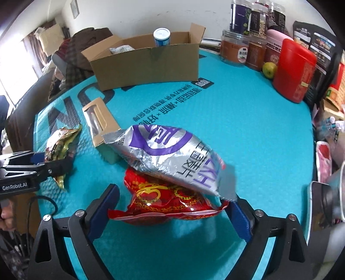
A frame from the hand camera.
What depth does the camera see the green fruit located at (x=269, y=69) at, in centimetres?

About 24.8 centimetres.

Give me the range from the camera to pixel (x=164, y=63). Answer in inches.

About 8.7 inches.

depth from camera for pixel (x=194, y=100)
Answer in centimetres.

About 21.9 centimetres.

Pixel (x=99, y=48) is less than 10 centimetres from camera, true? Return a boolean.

False

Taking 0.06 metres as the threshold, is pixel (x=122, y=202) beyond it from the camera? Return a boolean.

True

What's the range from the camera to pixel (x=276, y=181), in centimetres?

About 12.5 centimetres.

